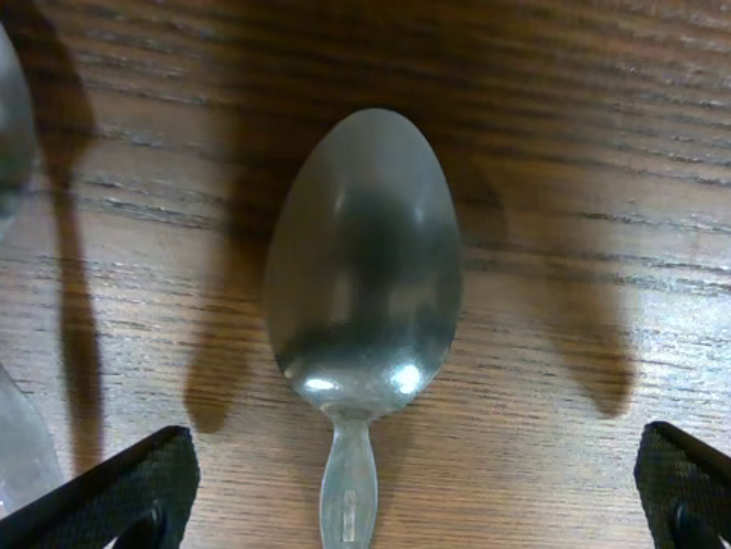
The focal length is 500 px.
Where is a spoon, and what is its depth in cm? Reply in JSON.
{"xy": [363, 284], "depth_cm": 7.1}
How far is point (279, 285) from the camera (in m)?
0.077
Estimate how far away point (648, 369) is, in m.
0.096
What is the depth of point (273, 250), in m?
0.077
